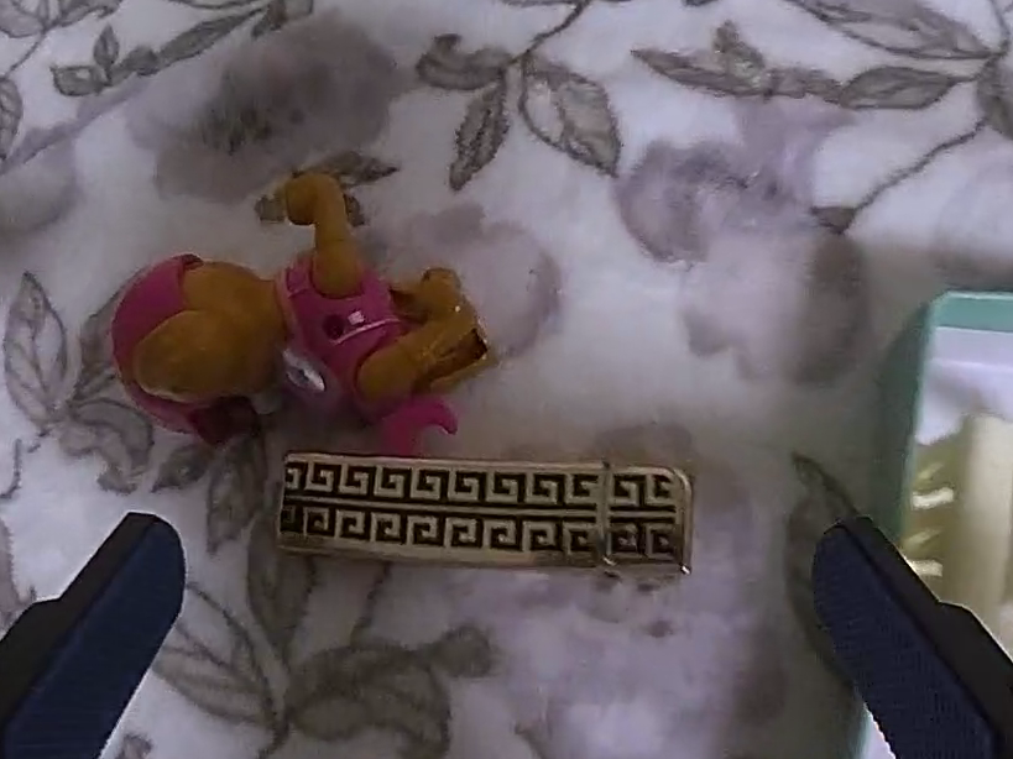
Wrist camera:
Tell me the width of the gold-and-black patterned bar in the real world. Give it in meters. No need to be exact.
=> Maybe 0.02 m.
